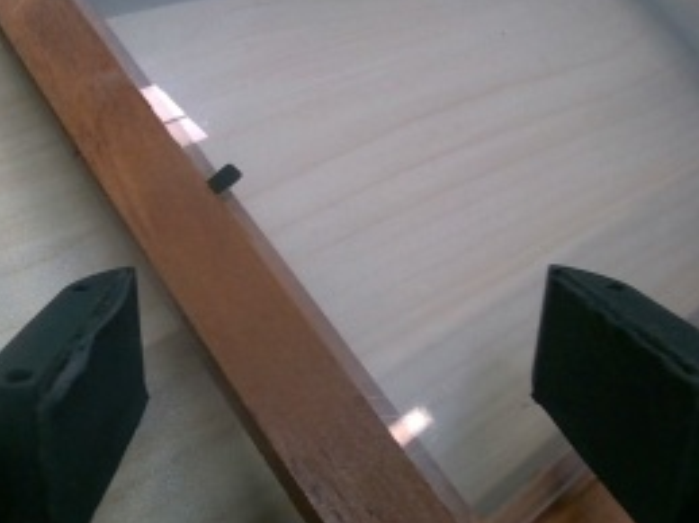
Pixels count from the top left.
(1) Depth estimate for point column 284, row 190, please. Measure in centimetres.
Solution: 15.3 cm
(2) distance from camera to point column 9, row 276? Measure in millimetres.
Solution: 116 mm
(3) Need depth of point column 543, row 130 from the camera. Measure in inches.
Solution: 8.0 in
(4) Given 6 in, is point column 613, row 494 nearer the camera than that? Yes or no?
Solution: Yes
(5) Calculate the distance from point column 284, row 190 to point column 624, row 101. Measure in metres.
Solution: 0.144 m
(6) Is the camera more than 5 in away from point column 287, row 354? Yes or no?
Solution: No
